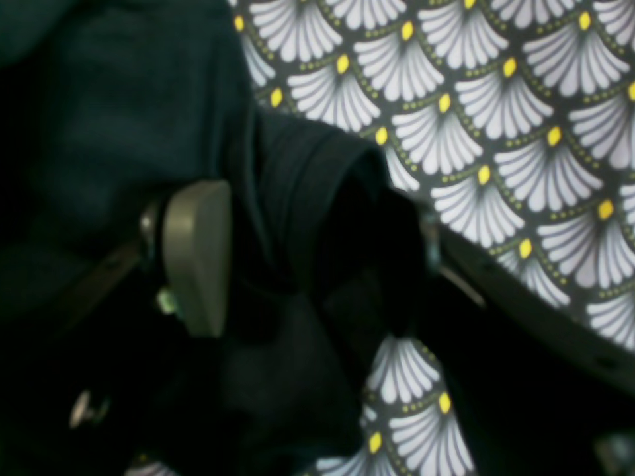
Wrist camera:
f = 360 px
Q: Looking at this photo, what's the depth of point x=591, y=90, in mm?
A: 133mm
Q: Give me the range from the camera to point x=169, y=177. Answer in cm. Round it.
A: 10cm
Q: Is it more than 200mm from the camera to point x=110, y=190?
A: no
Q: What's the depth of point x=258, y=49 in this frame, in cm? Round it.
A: 12cm
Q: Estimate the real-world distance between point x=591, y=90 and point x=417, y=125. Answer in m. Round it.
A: 0.07m
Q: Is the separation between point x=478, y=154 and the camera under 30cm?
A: yes
